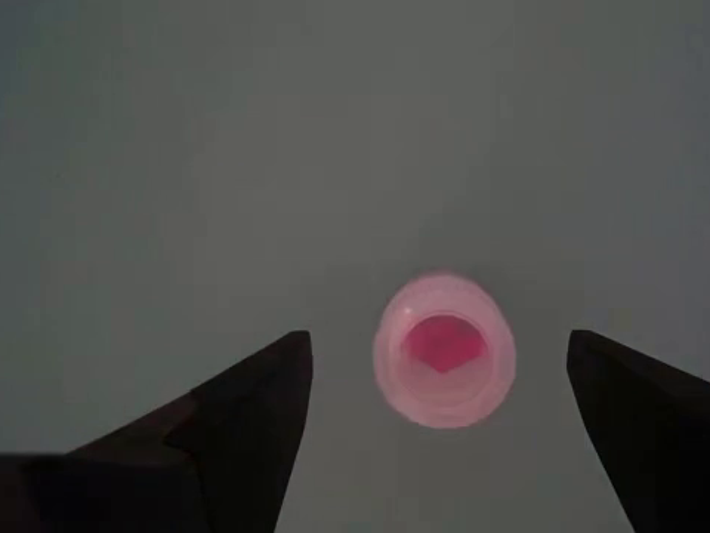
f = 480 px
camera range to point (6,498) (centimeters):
3.8
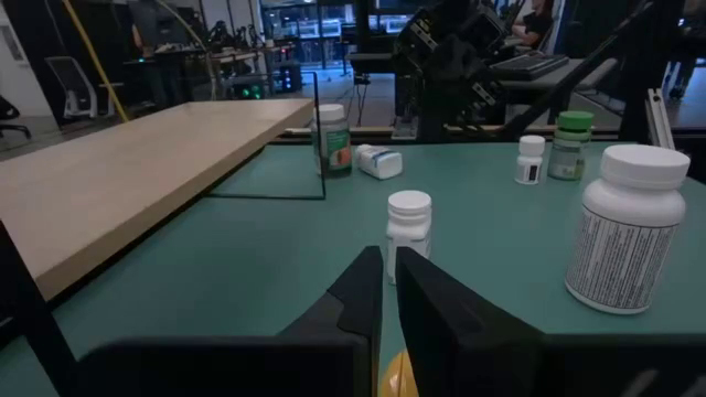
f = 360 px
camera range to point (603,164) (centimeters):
26.7
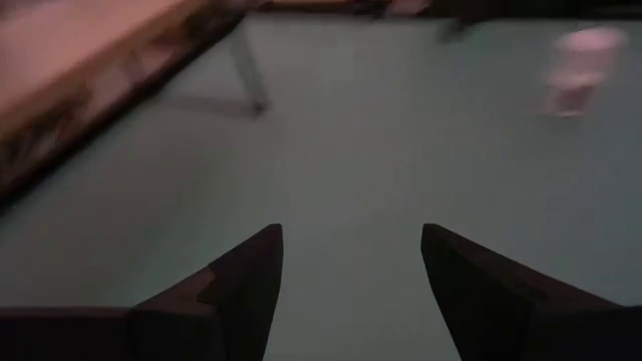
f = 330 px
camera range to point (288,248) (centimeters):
26.1
